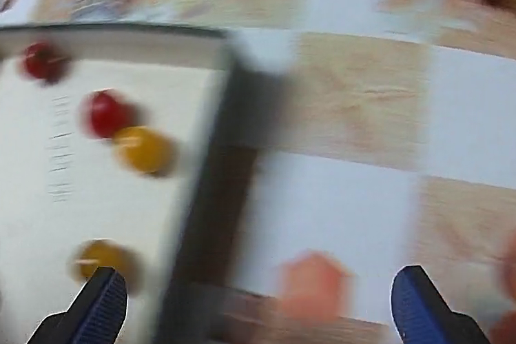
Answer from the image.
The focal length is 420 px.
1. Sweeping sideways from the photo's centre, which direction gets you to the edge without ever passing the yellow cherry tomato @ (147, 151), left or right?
right
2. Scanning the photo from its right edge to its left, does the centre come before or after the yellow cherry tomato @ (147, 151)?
before
